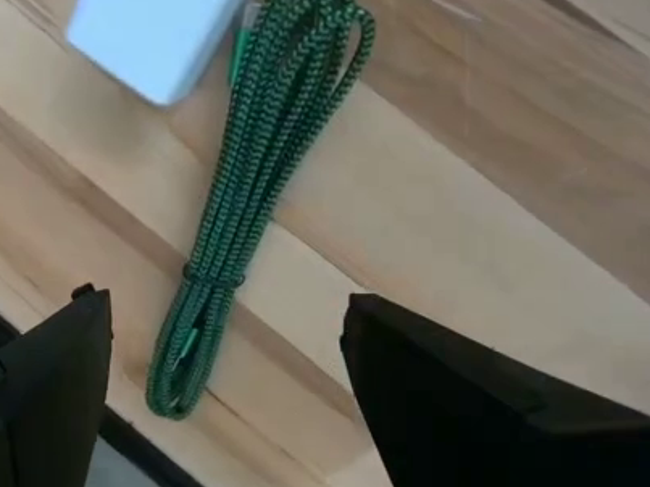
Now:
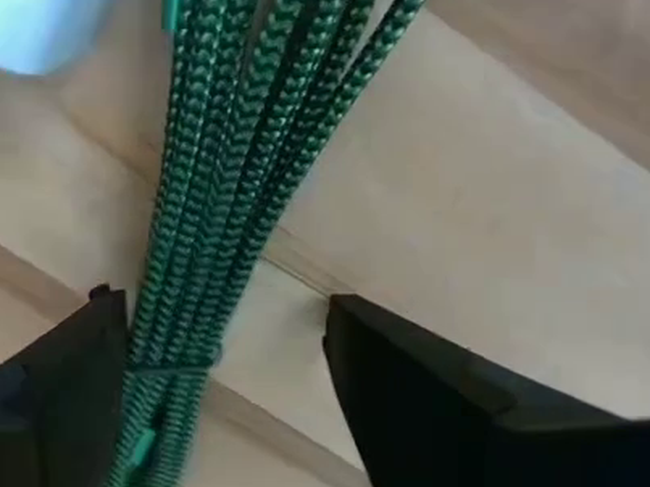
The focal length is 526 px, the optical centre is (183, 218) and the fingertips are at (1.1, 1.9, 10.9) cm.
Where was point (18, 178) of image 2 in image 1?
[138, 164]
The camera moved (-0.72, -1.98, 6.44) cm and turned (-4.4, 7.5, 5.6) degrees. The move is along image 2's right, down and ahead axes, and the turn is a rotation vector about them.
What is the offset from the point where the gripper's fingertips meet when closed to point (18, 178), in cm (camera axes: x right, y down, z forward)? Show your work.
Same point in image 1: (138, 164)
Lens distortion: small
Without the rotation = (138, 164) rotated by (4.4, -7.5, -5.6) degrees = (59, 129)
Shift in y = 129 - 178 = -49 px
Pixels from centre = 129 - 218 = -89 px
Depth = (focal length * move down - pixels from centre * move ahead) / shift = (526 * (-1.98) - (-89) * 6.44) / (-49) = (-1041.48 - (-573.16)) / (-49) = -468.32 / (-49) = 9.6 cm
Right of the camera = (x - centre x) * depth / focal length = (18 - 183) * 9.6 / 526 = -3.0 cm
Down from the camera = (y - centre y) * depth / focal length = (178 - 218) * 9.6 / 526 = -0.7 cm
From the fingertips = (right, down, depth) - fingertips = (-3.0, -0.7, 9.6) - (1.1, 1.9, 10.9) = (-4.1, -2.6, -1.3) cm
Is that point where the fingertips would close? no
